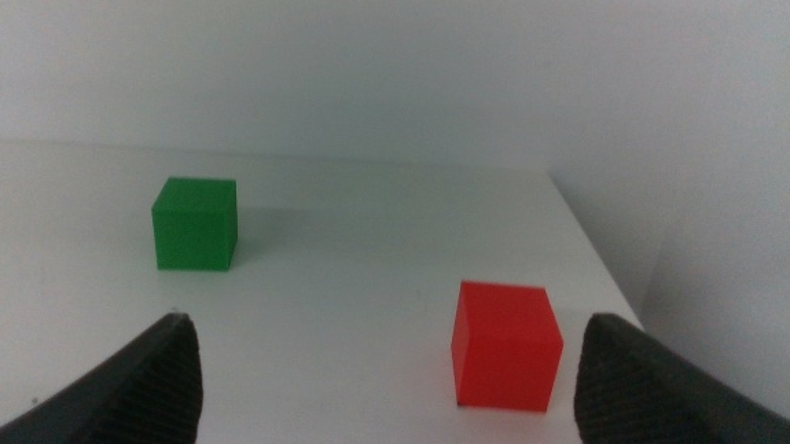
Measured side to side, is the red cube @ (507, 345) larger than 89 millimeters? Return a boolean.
False
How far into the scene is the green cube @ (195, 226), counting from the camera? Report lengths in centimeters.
43.7 centimeters
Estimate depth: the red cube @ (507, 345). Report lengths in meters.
0.332 meters
